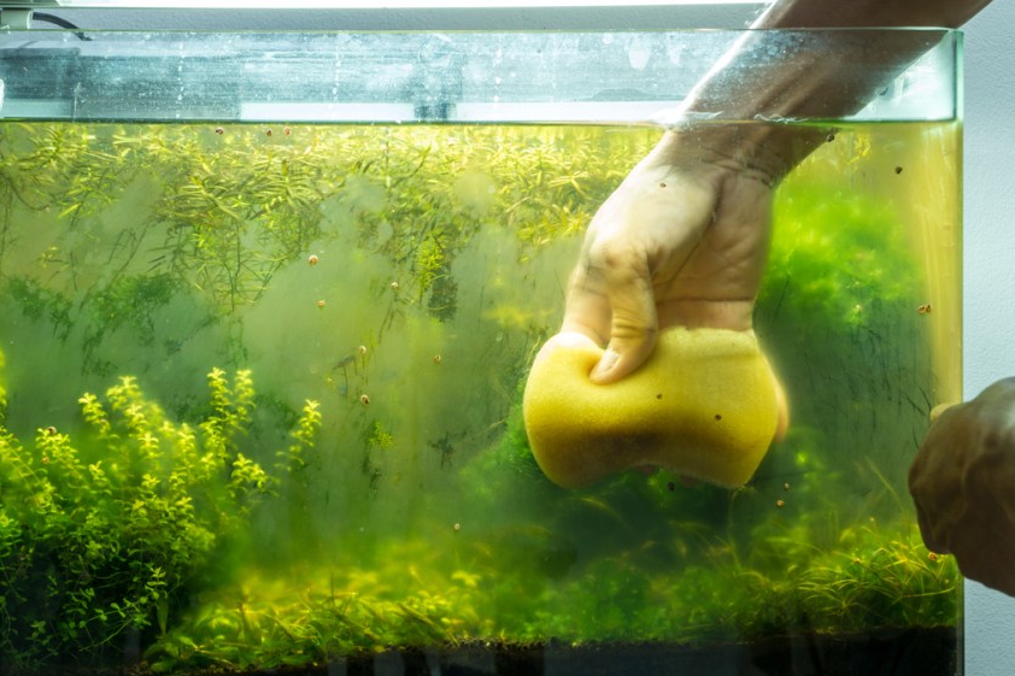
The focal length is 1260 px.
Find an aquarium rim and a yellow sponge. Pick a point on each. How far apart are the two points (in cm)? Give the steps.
Aquarium rim: at (363, 77), depth ≈ 70.0 cm
Yellow sponge: at (655, 409), depth ≈ 69.5 cm
Difference in the image plane ≈ 24.5 cm
Depth difference = 70.0 - 69.5 = 0.5 cm
Distance = sqrt(difference in the image plane^2 + depth difference^2) = sqrt(24.5^2 + 0.5^2) = 24.5 cm
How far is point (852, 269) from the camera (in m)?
0.71
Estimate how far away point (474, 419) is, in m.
0.70
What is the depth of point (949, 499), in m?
0.62
